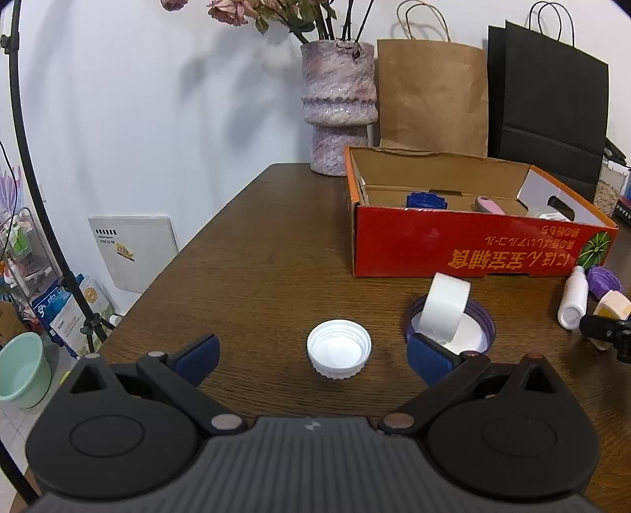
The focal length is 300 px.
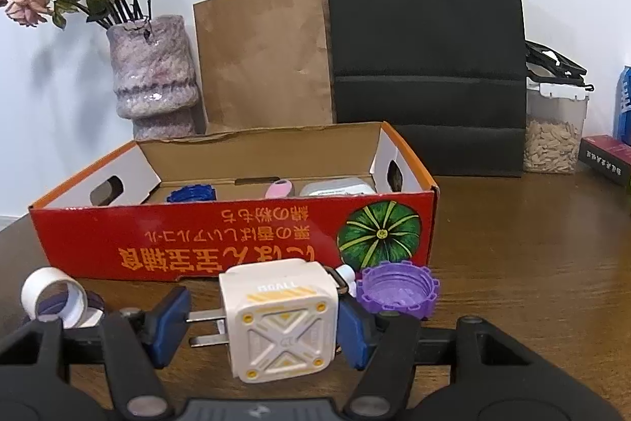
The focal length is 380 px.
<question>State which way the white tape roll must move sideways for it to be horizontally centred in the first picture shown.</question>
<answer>Left.</answer>
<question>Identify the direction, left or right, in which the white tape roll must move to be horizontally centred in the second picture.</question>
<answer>Right.</answer>
